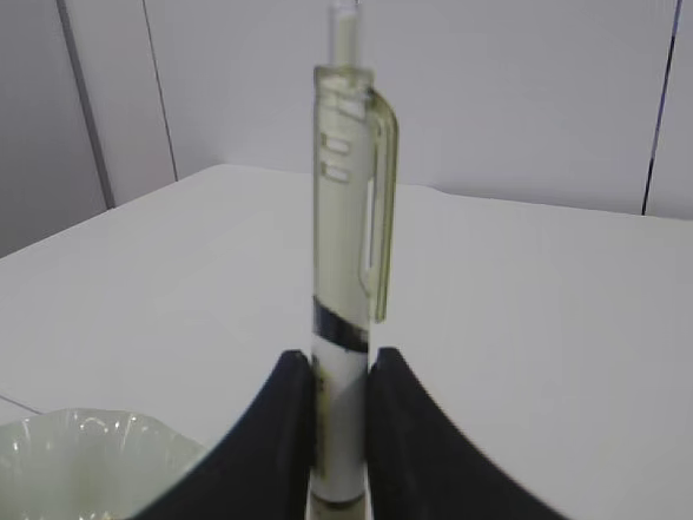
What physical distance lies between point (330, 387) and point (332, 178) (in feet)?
0.127

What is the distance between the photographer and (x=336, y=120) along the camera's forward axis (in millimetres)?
99

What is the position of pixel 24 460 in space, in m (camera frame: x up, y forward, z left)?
(-0.122, 0.358, 0.197)

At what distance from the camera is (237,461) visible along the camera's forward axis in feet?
0.258

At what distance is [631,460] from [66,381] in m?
0.437

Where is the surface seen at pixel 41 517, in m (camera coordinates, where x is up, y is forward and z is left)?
(-0.154, 0.353, 0.183)

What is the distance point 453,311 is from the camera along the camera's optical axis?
0.557m

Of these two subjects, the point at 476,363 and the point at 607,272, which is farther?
the point at 607,272

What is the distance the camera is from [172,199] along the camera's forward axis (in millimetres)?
898

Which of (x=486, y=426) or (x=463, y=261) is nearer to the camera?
(x=486, y=426)

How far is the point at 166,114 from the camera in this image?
1.077 m

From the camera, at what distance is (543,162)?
2.537ft

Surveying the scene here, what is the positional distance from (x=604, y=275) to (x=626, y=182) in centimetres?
19.8

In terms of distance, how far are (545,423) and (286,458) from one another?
0.376 m

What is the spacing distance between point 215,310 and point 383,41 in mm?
457

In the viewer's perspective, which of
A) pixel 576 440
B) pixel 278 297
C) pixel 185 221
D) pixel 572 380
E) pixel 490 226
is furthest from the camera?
pixel 185 221

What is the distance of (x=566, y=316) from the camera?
537 millimetres

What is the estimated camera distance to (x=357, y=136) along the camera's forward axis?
9.9cm

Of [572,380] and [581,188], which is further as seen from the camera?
[581,188]

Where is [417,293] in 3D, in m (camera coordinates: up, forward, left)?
(-0.034, 0.594, -0.073)

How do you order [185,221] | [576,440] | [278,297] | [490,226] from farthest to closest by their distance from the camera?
[185,221]
[490,226]
[278,297]
[576,440]

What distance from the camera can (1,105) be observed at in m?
1.010

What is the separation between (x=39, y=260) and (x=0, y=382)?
0.267 meters
